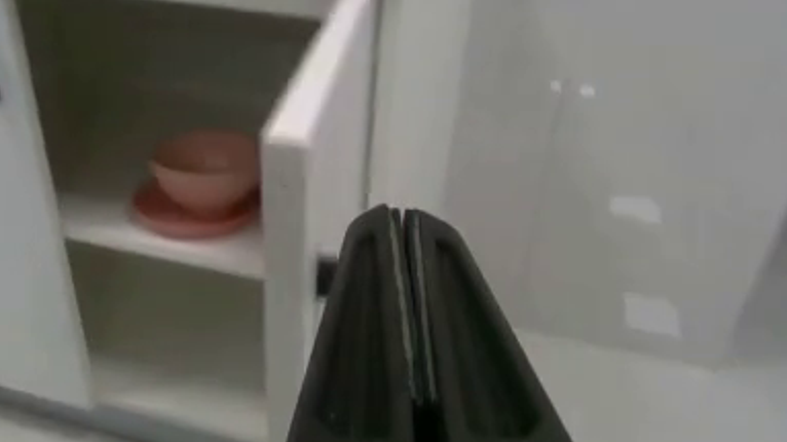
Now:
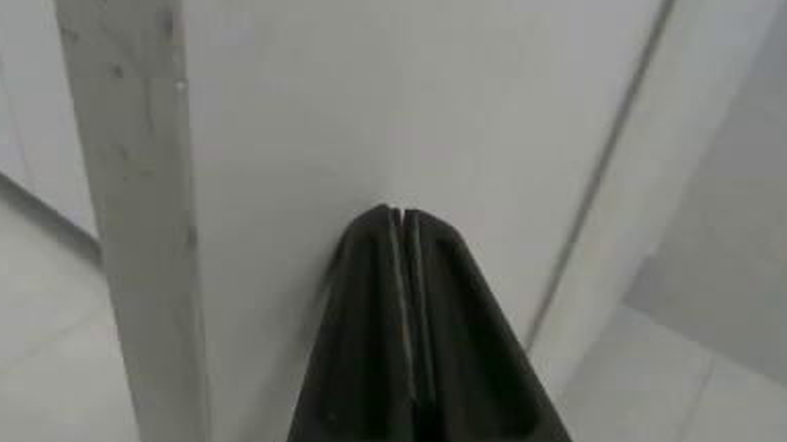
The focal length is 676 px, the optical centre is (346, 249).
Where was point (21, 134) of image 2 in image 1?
out of view
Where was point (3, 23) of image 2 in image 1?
out of view
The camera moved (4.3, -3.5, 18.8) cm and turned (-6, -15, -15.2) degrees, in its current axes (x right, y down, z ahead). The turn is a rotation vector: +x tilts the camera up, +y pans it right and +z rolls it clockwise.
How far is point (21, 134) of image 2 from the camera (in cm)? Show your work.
In image 1: out of view, so can't triangulate
Estimated depth ≈ 96.0 cm
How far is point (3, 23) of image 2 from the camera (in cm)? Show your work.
In image 1: out of view, so can't triangulate
Estimated depth ≈ 83.9 cm
